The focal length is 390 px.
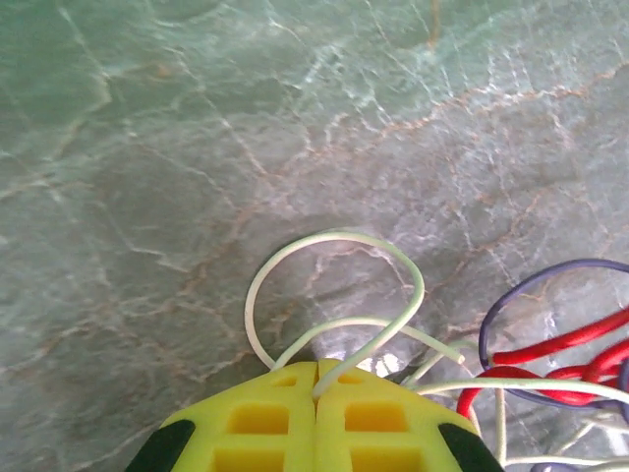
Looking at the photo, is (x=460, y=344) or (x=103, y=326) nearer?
(x=103, y=326)

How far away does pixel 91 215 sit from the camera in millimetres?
76

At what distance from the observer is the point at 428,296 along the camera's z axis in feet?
0.34

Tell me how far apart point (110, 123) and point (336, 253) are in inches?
2.20

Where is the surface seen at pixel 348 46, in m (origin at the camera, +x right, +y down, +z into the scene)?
(0.009, -0.044, 0.090)

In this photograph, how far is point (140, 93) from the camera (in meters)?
0.08

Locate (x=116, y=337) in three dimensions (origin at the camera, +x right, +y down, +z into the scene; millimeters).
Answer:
(-40, 21, 79)

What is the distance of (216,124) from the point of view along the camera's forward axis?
0.08 metres

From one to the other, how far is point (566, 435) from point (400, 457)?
0.10 metres

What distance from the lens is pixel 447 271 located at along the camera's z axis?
0.10 m

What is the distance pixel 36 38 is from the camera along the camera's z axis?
0.231 feet

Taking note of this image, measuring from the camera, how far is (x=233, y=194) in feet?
0.28

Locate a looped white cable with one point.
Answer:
[339, 235]

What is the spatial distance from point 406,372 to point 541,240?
0.06 metres

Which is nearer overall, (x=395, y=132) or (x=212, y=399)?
(x=212, y=399)

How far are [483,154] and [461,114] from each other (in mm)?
13

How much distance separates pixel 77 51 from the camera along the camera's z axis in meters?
0.07

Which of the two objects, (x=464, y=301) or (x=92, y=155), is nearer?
(x=92, y=155)
